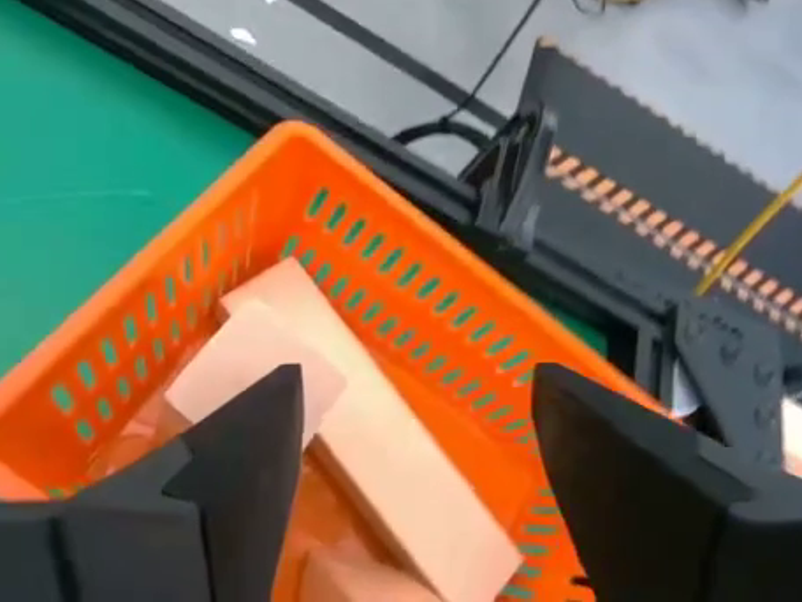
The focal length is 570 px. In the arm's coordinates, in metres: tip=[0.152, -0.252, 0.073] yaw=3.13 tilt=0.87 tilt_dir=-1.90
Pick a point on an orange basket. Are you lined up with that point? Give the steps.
Orange basket: at (148, 365)
Going straight down, the gripper lands at: (321, 442)
Error right in the image ≈ -0.049 m
Error up in the image ≈ 0.016 m
Image right, in the arm's axes = (cos(yaw), sin(yaw)) = (cos(3.13), sin(3.13)) = (-1.000, 0.012)
Image up, in the arm's axes = (-sin(yaw), cos(yaw)) = (-0.012, -1.000)
Move = error right · image right + error up · image up = -0.049 · (-1.000, 0.012) + 0.016 · (-0.012, -1.000) = (0.049, -0.017) m
Goal = tip + move = (0.152, -0.252) + (0.049, -0.017) = (0.201, -0.269) m
Distance to move = √(0.049² + (-0.017)²) = 0.052 m
Lined up (within 0.02 m)? 0.052 ≥ 0.02, so no
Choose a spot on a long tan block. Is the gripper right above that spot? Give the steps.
Long tan block: at (359, 435)
Going straight down, the gripper lands at: (321, 442)
Error right in the image ≈ 0.012 m
Error up in the image ≈ 0.002 m
Image right, in the arm's axes = (cos(yaw), sin(yaw)) = (cos(3.13), sin(3.13)) = (-1.000, 0.012)
Image up, in the arm's axes = (-sin(yaw), cos(yaw)) = (-0.012, -1.000)
Move = error right · image right + error up · image up = 0.012 · (-1.000, 0.012) + 0.002 · (-0.012, -1.000) = (-0.012, -0.002) m
Goal = tip + move = (0.152, -0.252) + (-0.012, -0.002) = (0.140, -0.254) m
Distance to move = √((-0.012)² + (-0.002)²) = 0.012 m
Lined up (within 0.02 m)? 0.012 < 0.02, so yes
